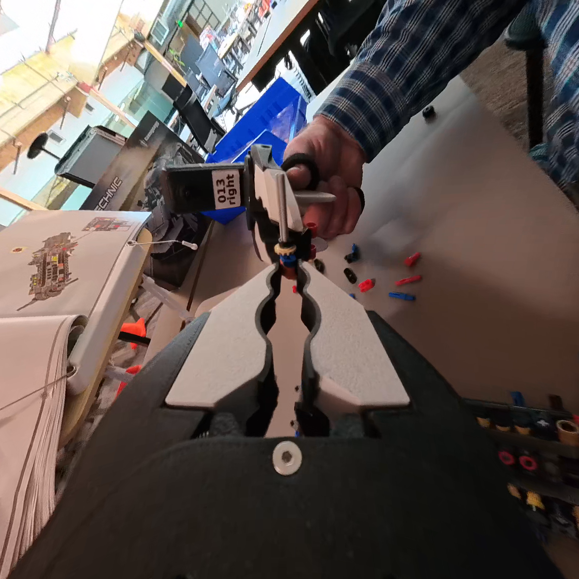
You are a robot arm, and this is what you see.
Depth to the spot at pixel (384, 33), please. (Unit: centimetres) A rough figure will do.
23 cm.
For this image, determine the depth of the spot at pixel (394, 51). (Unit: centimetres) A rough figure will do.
23 cm.
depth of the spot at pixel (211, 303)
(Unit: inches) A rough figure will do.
19 in.
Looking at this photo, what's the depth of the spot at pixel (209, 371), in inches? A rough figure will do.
3 in.
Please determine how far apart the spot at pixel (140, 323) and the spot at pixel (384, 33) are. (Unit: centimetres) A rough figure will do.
350 cm.
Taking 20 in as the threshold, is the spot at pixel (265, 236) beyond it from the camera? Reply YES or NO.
NO.
